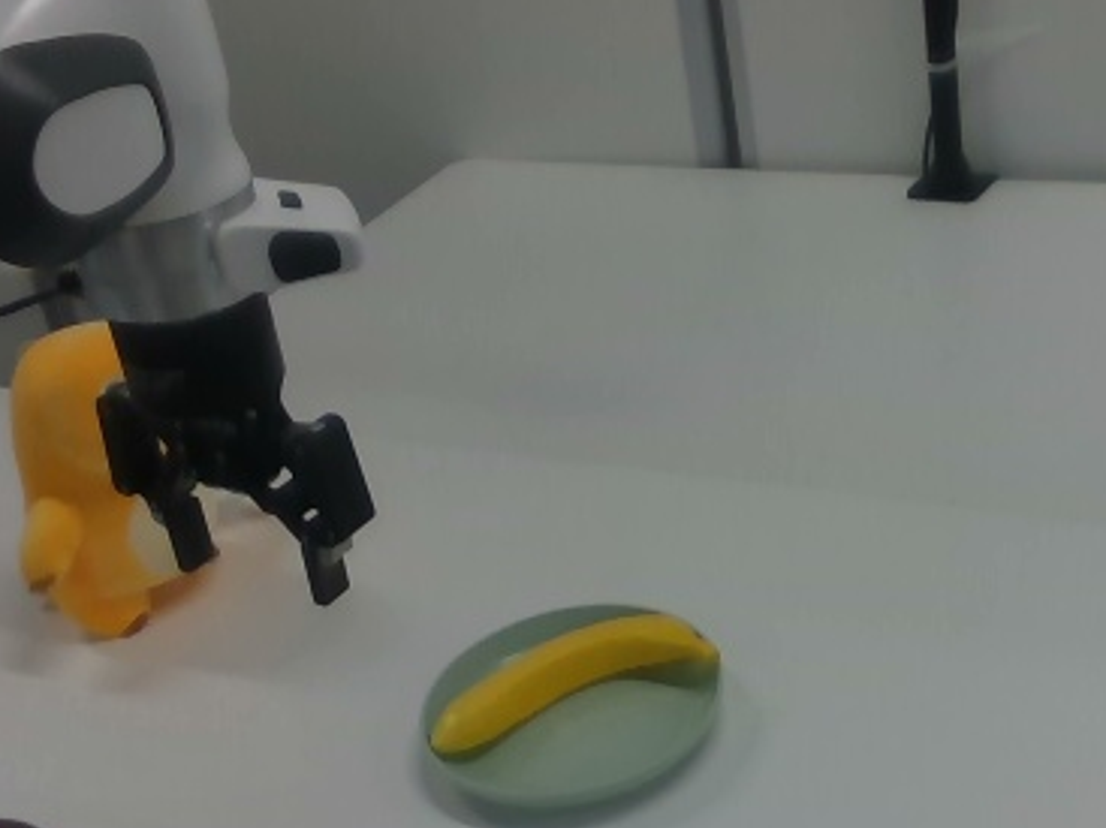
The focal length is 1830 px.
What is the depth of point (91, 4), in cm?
74.9
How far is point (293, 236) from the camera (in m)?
0.843
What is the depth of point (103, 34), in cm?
75.2
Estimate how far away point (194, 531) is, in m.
0.974
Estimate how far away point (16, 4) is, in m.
0.730
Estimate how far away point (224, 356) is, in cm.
86.0
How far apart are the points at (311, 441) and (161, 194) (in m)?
0.135
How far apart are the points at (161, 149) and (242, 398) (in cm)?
14.2
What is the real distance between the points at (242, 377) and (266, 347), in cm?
2.1
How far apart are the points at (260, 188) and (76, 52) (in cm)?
13.9
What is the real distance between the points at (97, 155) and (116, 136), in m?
0.012
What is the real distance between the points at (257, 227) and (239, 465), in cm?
12.4
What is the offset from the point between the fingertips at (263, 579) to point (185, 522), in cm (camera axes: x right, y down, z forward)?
-4.2, -3.0, 0.3
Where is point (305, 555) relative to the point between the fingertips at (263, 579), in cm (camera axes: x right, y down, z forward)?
3.2, -1.2, -4.6
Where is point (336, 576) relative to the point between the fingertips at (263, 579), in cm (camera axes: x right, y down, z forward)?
4.5, -0.2, -3.8
